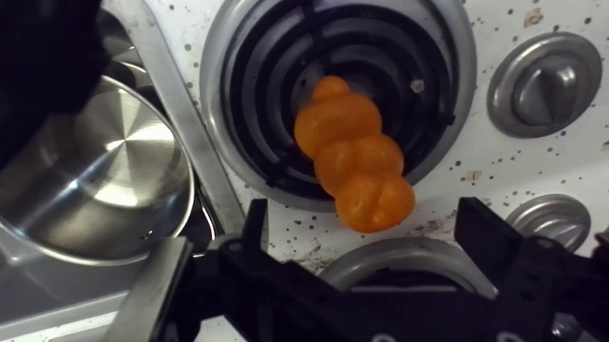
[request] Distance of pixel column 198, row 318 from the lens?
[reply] 11.4cm
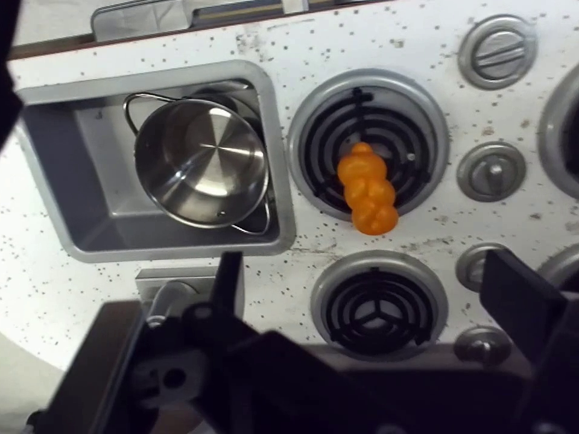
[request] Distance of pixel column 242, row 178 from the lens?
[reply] 42.0cm
